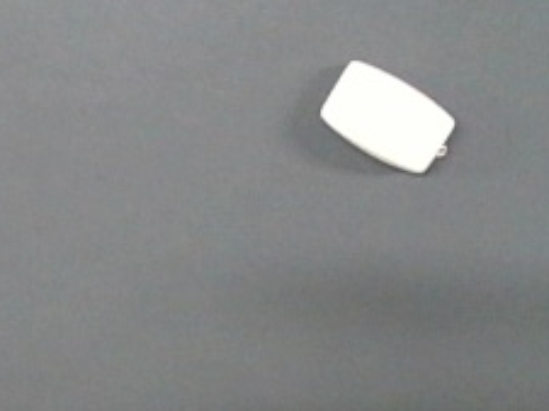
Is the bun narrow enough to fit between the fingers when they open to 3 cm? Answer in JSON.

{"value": false}

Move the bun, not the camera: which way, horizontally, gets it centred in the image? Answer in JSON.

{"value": "left"}

